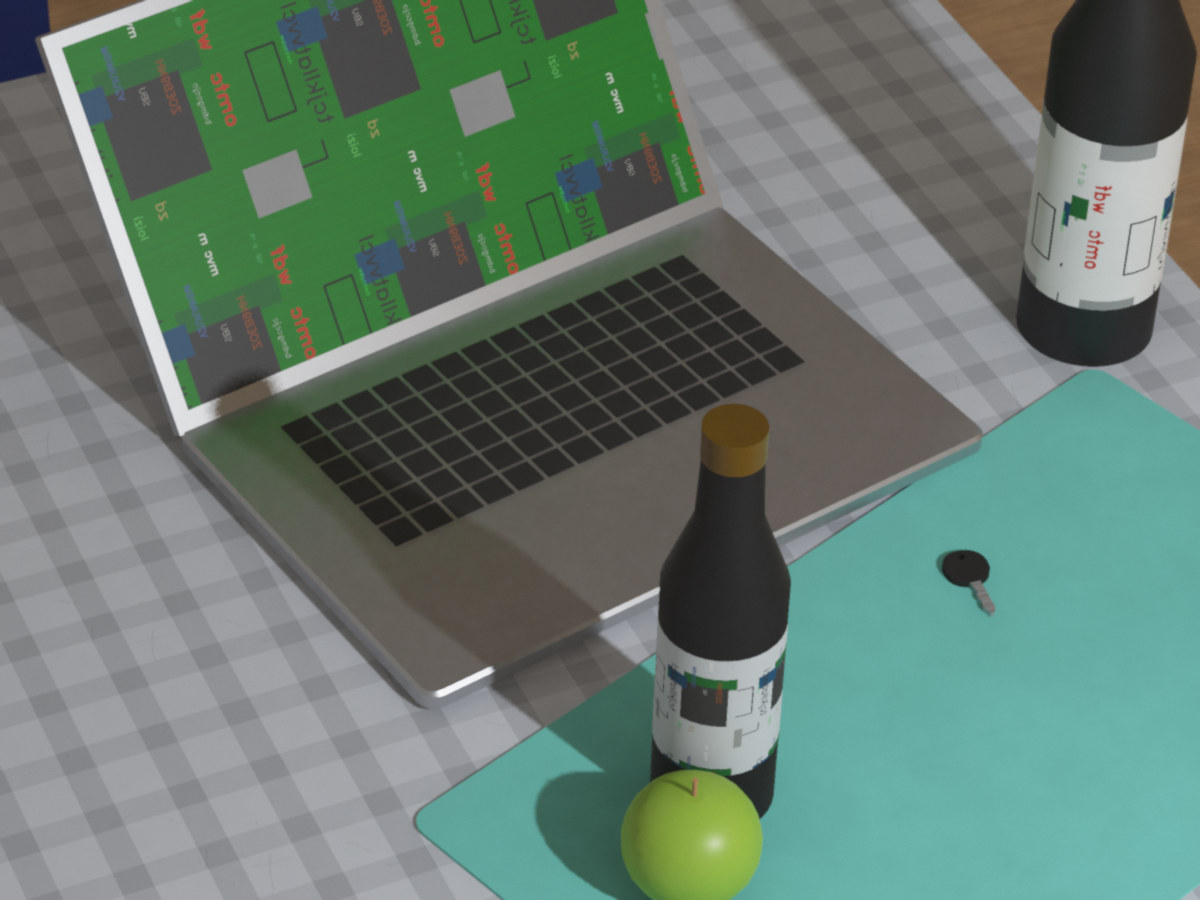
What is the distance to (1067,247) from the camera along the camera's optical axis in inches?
78.69

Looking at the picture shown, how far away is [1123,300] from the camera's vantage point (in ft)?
6.619

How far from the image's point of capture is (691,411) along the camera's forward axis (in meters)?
1.988

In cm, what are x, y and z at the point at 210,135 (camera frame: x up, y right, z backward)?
(16.5, -20.5, -196.6)

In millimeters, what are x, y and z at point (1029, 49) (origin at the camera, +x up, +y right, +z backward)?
(406, 436, -3792)

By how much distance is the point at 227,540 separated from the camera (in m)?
1.923

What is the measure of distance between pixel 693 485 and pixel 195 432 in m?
0.264

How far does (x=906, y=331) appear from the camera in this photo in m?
2.065

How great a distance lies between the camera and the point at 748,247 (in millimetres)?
2095

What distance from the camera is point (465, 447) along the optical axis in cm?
196.0

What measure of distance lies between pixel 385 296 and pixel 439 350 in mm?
41

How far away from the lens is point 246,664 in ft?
6.088

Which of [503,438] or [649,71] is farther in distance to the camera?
[649,71]

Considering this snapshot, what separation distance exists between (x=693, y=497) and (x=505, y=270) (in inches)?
7.82

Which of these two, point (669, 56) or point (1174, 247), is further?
point (1174, 247)

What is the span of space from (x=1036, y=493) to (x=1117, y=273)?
5.24 inches
